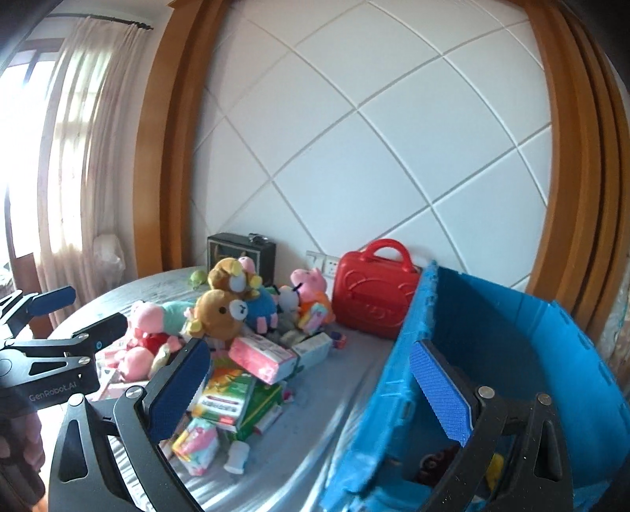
I'd like to know the distance between the surface at (168, 313) and the surface at (302, 138). I need it in metres.
0.72m
Distance of the surface at (397, 170) from the lens? I need it in metres.
0.72m
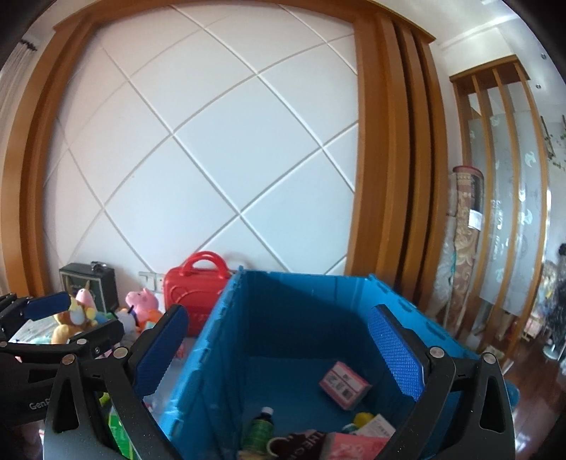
I'd like to know the distance between the surface at (176, 195) and the surface at (370, 344). I need it in metres.
0.80m
Distance of the surface at (298, 166) from the lens? I need it in metres.
0.80m
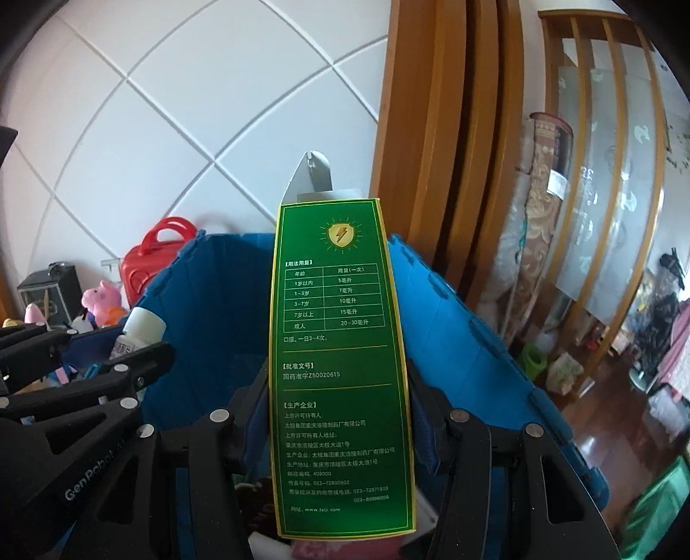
I'd like to know the distance between the surface at (388, 461) and the surface at (526, 421). I need it in metres.
0.18m
Distance of the surface at (408, 314) from the lens? I need it in metres.
0.42m
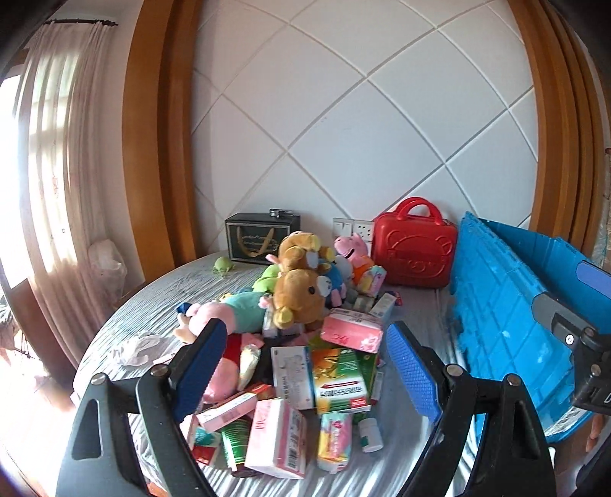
I'd like to know the distance between the surface at (353, 59) and the surface at (419, 109). I need it in metres.
0.30m
Distance of the surface at (468, 155) from the lens? I need it in metres.
0.64m
